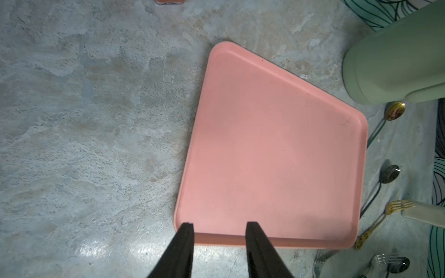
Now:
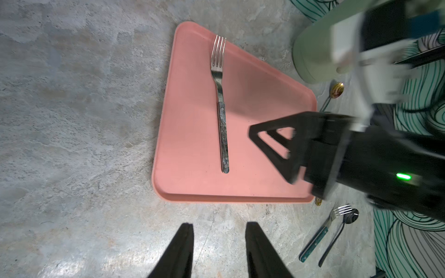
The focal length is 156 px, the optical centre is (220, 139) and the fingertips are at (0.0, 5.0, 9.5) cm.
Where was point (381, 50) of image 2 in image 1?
out of view
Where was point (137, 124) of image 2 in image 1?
[163, 157]
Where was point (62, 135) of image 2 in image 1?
[91, 169]
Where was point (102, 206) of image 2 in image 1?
[123, 243]
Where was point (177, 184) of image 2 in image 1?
[199, 222]
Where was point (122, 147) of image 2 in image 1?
[147, 181]
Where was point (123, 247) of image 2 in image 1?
out of view
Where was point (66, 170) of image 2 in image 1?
[93, 205]
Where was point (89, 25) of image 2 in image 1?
[123, 52]
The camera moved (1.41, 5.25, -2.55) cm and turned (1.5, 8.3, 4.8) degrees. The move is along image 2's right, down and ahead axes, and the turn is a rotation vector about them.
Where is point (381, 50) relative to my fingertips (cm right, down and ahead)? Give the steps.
Same point in image 1: out of view, so can't triangulate
Depth ≈ 12.4 cm
Right of the camera ≈ 12.8 cm
Down from the camera ≈ -6.7 cm
Offset = (right, down, depth) - fingertips = (12.8, -6.7, 12.4) - (0.0, 5.0, 9.5) = (12.8, -11.7, 2.9) cm
Would the fingertips close on that exact spot? no
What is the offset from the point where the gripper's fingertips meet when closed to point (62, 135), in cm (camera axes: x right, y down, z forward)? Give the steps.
Same point in image 1: (91, 169)
Lens distortion: small
Corrected for the turn = (91, 169) rotated by (-1.5, -8.3, -4.8) degrees = (50, 191)
Parallax in y = 191 - 135 = 56 px
Pixels from centre = 191 - 139 = 52 px
Depth = (focal length * move down - pixels from centre * move ahead) / parallax = (156 * 5.25 - 52 * (-2.55)) / 56 = (819 - (-132.6)) / 56 = 951.6 / 56 = 17.0 cm
Right of the camera = (x - centre x) * depth / focal length = (62 - 220) * 17.0 / 156 = -17.2 cm
Down from the camera = (y - centre y) * depth / focal length = (135 - 139) * 17.0 / 156 = -0.4 cm
Offset = (right, down, depth) - fingertips = (-17.2, -0.4, 17.0) - (0.0, 5.0, 9.5) = (-17.2, -5.4, 7.5) cm
Would the fingertips close on that exact spot? no
